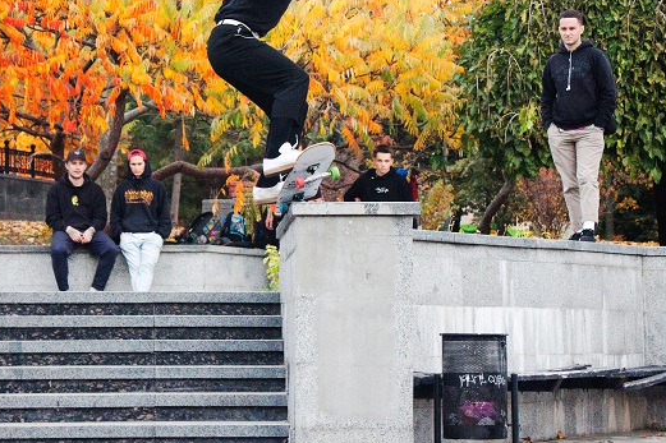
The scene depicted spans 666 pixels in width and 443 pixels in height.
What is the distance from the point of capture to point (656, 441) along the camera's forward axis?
13140 mm

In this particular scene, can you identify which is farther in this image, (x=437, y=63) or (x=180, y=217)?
(x=180, y=217)

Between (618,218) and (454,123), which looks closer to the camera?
(454,123)

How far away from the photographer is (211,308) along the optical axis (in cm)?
1119

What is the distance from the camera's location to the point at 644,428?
47.0ft

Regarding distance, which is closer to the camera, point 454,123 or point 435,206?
point 454,123

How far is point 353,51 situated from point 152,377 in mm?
9967

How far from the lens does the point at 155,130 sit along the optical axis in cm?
3363

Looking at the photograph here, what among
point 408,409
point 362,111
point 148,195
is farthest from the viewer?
point 362,111

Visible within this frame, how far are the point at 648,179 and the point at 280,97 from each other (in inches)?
736

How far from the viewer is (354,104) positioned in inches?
758

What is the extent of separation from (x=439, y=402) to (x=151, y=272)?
6.88m

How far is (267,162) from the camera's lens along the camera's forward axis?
9.72 meters

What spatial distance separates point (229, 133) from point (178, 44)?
6856 mm

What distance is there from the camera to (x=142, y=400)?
972 centimetres

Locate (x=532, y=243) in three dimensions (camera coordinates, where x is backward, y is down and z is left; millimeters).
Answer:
(-12623, 191, -1754)

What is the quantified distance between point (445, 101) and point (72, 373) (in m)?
11.8

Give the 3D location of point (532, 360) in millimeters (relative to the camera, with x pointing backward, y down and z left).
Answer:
(-12650, 1226, -1755)

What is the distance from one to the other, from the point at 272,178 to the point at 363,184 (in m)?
3.10

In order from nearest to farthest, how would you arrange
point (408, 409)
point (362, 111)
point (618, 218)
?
1. point (408, 409)
2. point (362, 111)
3. point (618, 218)

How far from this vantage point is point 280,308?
11.1 meters

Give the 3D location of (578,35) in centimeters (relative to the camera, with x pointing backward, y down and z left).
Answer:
(-1281, -167, -220)

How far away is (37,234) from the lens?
2708 centimetres
